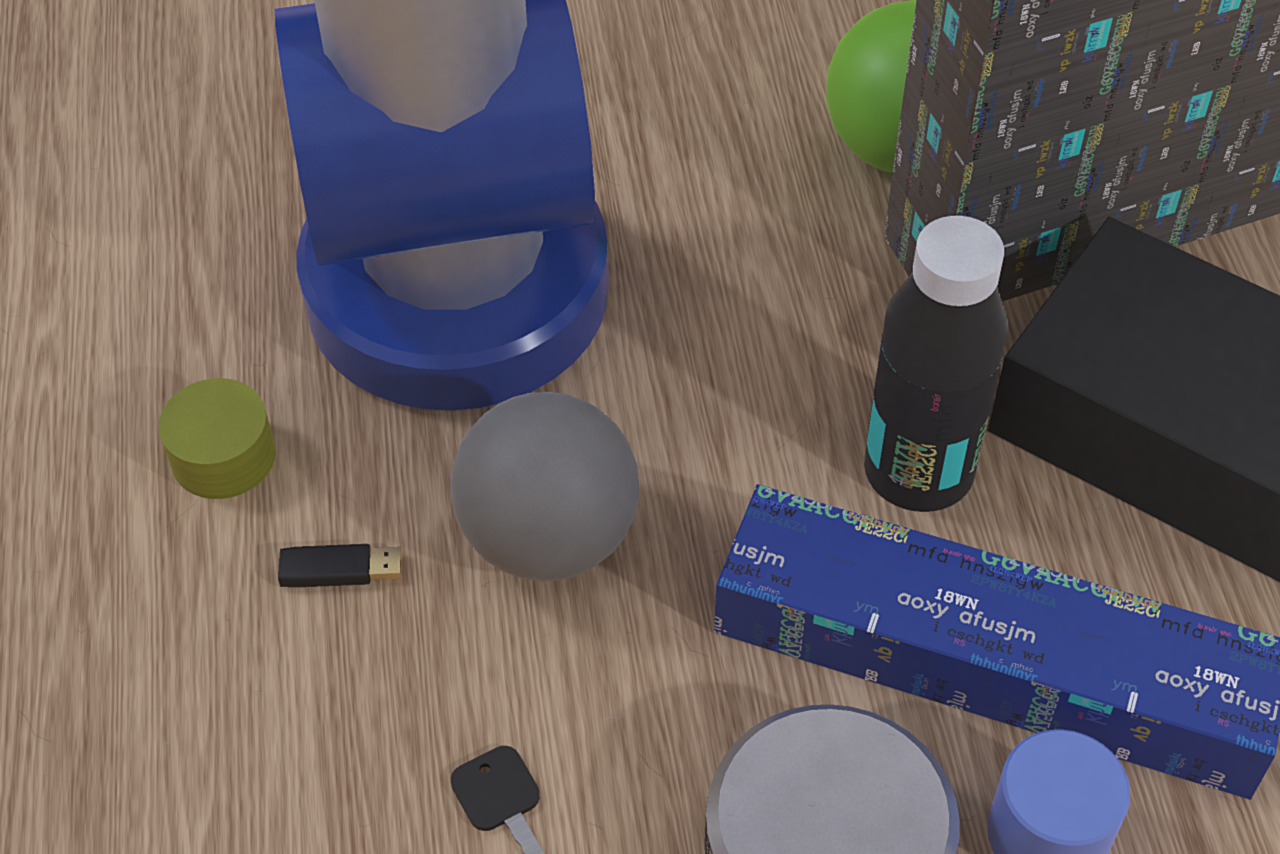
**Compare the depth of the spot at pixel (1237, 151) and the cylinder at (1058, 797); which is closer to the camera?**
The cylinder at (1058, 797)

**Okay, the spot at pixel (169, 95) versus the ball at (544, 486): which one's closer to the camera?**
The ball at (544, 486)

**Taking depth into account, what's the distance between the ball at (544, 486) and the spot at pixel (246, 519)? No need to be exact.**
140 millimetres

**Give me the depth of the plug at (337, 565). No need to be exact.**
745 millimetres

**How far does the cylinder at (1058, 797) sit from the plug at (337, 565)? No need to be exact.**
280 millimetres

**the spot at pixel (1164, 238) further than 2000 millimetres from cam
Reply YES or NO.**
NO

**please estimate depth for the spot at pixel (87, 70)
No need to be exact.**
917 millimetres

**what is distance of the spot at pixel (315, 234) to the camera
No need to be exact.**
716 millimetres

